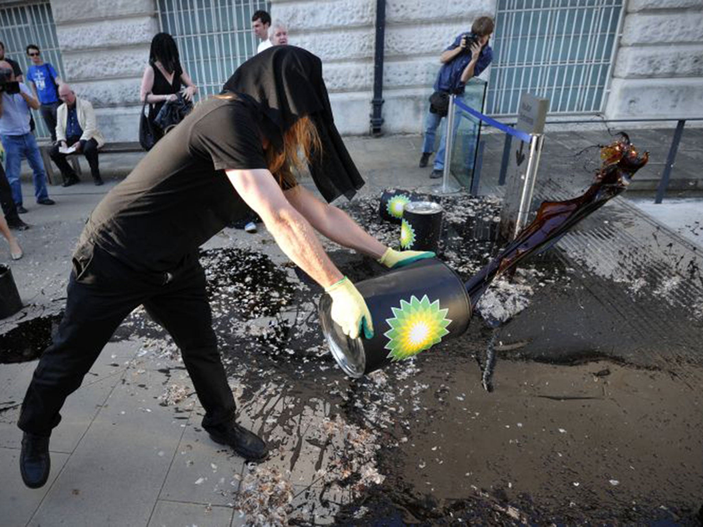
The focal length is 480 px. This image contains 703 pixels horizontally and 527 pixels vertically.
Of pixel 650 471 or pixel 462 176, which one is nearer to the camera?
pixel 650 471

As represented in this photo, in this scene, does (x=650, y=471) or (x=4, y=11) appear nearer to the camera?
(x=650, y=471)

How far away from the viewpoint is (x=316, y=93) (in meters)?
1.70

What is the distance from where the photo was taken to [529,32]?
28.3 feet

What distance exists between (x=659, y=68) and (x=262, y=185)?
959 cm

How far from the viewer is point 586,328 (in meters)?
3.34

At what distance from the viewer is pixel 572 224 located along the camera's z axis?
7.93 ft

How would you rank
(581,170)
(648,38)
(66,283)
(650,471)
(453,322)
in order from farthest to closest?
(648,38), (581,170), (66,283), (650,471), (453,322)

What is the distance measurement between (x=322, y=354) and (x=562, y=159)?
580cm

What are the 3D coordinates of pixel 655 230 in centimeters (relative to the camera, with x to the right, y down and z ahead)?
(301, -33, 475)

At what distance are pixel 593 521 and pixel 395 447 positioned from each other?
911 mm

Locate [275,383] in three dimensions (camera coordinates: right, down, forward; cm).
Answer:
(-46, 72, 289)

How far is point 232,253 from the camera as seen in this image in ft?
15.2

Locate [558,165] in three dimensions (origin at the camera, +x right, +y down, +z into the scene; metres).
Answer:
(3.01, -1.43, 6.99)

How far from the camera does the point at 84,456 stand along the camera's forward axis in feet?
7.82

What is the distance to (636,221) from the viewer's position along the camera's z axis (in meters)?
5.00

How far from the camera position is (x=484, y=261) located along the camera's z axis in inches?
172

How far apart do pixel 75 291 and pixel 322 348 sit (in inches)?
65.5

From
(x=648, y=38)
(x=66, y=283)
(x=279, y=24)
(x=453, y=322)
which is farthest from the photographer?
(x=648, y=38)

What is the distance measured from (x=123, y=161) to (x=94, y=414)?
259 inches

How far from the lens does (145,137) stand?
5.49 m

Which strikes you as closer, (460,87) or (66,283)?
(66,283)

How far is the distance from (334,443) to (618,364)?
185cm
